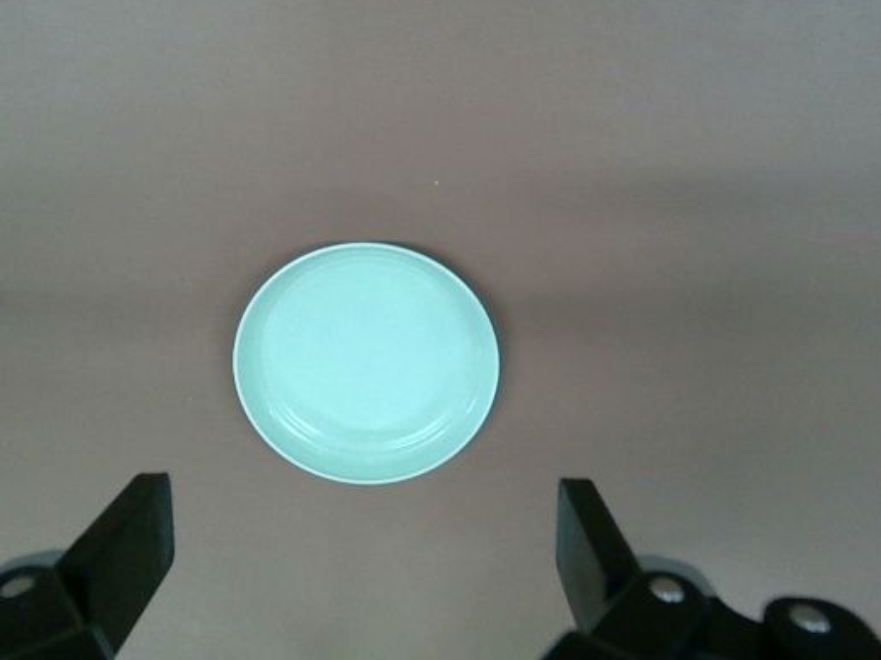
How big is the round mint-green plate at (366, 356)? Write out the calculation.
True size ≈ 19.9 cm
Opposite edges: (233, 363), (498, 363)
Size in the image = 498 − 233 = 265 px
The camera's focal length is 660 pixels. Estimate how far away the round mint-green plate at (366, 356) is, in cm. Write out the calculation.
Distance from the camera = focal length × true size ÷ size in the image = 660 × 19.9 ÷ 265 = 49.6 cm
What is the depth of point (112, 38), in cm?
45.5
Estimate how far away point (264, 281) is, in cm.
50.3
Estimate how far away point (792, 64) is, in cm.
45.7
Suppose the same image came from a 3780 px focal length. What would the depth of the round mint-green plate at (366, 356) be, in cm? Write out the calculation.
Distance from the camera = focal length × true size ÷ size in the image = 3780 × 19.9 ÷ 265 = 283.9 cm
